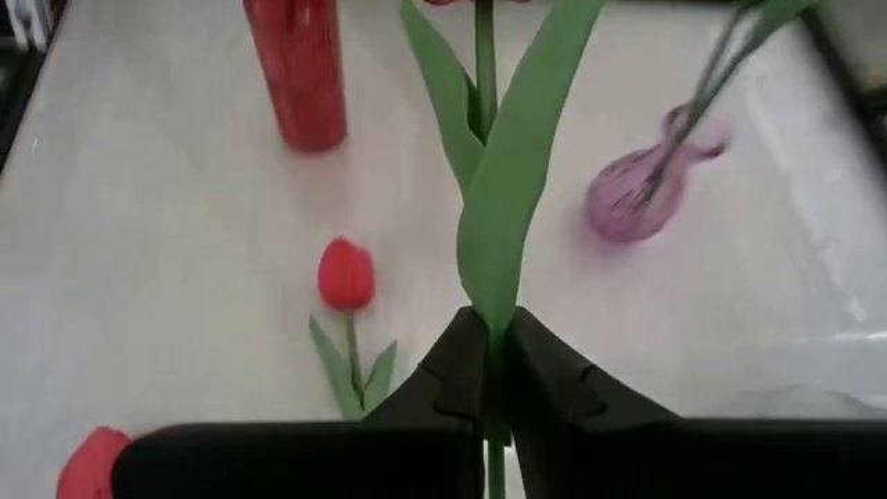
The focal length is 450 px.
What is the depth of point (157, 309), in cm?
28.0
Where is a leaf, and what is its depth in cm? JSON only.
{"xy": [448, 83], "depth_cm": 13.7}
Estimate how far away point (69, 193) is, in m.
0.303
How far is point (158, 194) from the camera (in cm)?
31.2
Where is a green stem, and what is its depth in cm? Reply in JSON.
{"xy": [349, 313], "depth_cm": 29.6}
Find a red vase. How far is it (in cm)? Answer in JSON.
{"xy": [294, 25], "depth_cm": 25.2}
